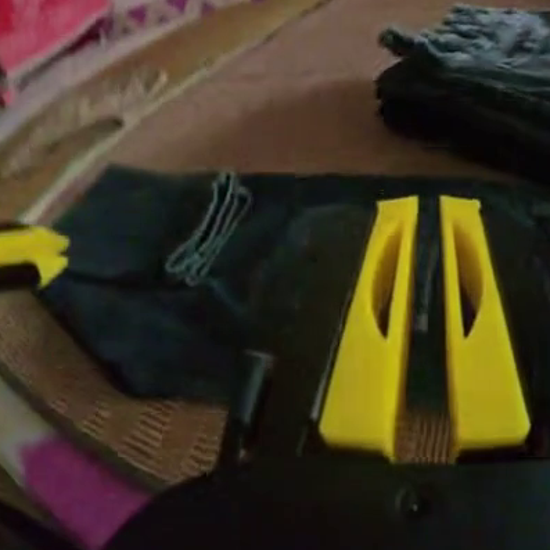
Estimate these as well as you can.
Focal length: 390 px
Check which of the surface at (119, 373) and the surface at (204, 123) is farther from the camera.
the surface at (204, 123)
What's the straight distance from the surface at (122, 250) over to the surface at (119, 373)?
approximately 24.5 centimeters
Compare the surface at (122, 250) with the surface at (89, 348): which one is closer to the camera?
the surface at (89, 348)
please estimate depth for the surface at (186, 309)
approximately 53.1 centimeters
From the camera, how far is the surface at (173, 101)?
approximately 119.4 centimeters
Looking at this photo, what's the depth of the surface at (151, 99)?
approximately 123.2 centimeters
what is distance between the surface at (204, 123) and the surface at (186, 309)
approximately 62.3 centimeters
